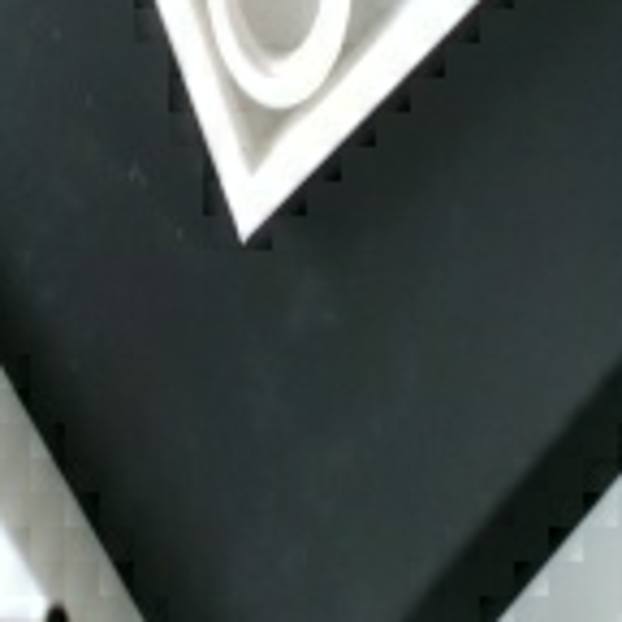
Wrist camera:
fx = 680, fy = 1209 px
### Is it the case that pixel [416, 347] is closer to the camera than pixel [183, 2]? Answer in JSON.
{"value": false}

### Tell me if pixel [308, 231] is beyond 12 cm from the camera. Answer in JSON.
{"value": true}

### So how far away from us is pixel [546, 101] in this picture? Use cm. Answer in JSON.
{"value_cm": 18.6}

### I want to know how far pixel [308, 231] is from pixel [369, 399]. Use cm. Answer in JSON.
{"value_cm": 3.4}

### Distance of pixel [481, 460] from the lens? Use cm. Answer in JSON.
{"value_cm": 20.3}

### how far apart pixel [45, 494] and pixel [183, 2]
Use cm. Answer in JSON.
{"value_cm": 8.9}

